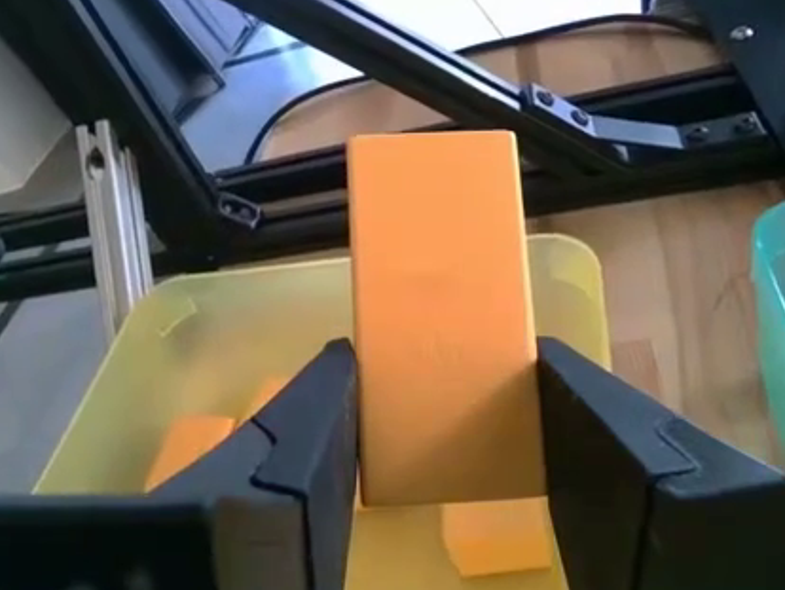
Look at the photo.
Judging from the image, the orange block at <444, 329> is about 6.1 cm long.
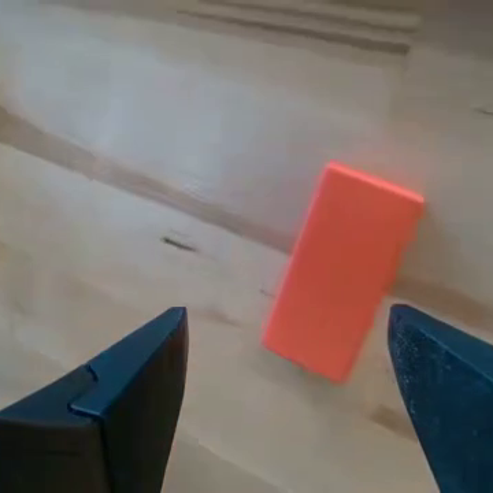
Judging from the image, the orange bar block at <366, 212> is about 6.2 cm long.
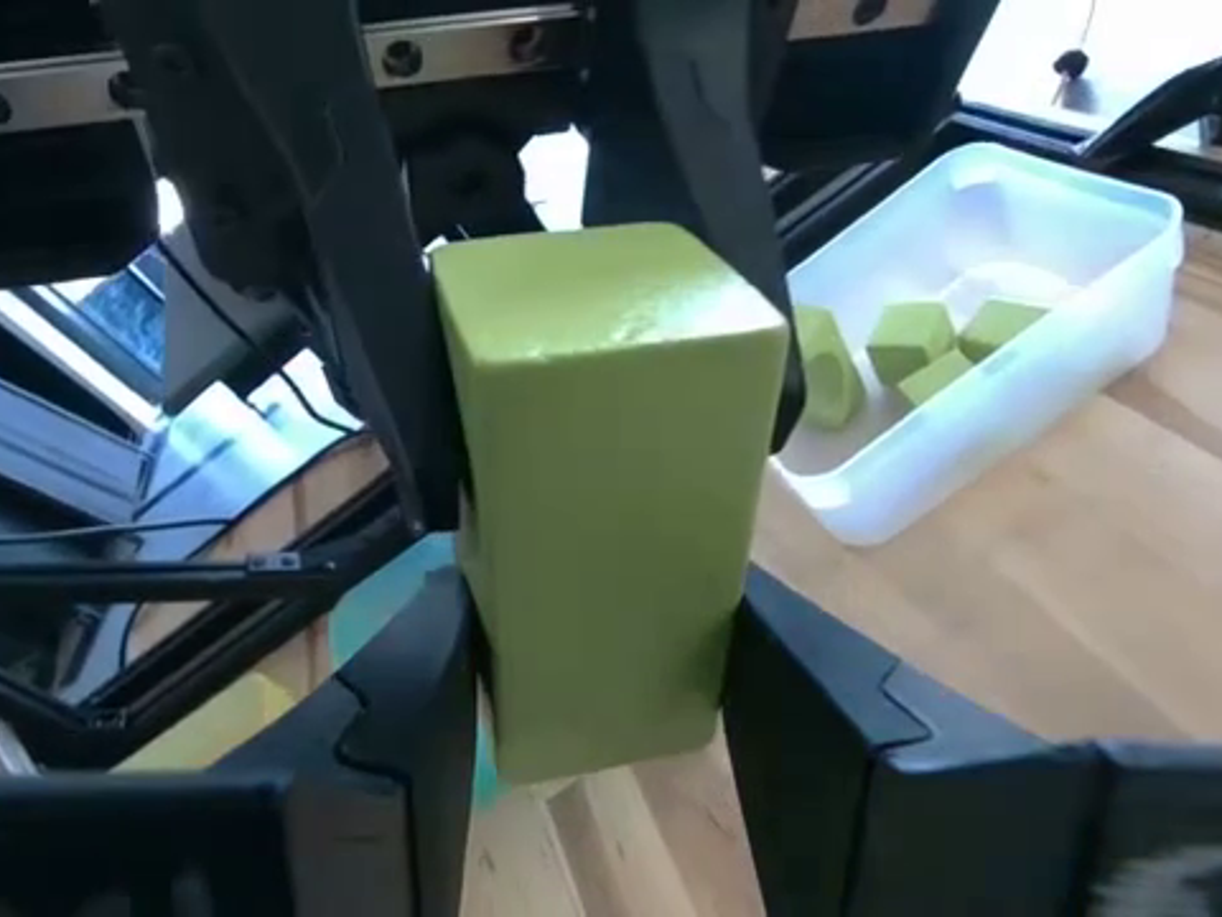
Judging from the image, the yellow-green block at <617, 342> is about 6.3 cm long.
